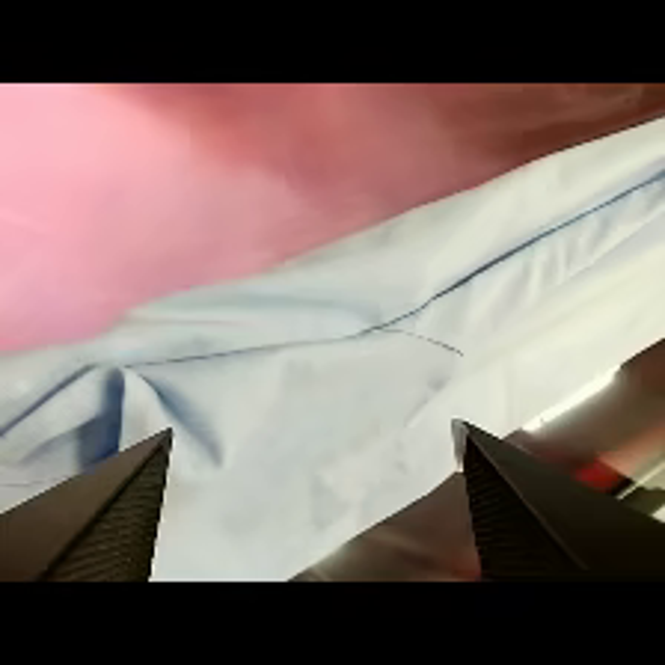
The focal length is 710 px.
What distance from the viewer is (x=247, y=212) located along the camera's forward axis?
309mm

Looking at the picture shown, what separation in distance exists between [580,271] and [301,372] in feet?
0.710

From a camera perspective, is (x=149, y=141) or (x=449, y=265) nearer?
(x=149, y=141)

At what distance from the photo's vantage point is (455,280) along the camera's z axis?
395 mm

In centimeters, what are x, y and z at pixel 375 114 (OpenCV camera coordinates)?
(3.1, -10.7, 33.3)

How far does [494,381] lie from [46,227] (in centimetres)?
28.5

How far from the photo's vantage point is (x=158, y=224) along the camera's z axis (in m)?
0.288

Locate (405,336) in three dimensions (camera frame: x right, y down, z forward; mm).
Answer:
(51, -4, 385)

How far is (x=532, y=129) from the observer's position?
396mm

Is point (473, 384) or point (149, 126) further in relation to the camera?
point (473, 384)

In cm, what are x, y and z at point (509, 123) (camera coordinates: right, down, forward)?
(10.7, -11.9, 38.4)

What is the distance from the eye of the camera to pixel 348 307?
35.6 centimetres

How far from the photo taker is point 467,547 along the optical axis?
0.489 m

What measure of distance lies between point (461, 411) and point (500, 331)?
0.175ft

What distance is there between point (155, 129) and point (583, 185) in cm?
27.2

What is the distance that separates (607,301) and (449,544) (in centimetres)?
19.8

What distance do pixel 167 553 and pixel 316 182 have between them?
18.6 cm

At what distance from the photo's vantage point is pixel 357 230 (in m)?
0.346

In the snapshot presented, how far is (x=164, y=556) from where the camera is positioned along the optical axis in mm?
334

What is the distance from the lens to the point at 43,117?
9.92 inches
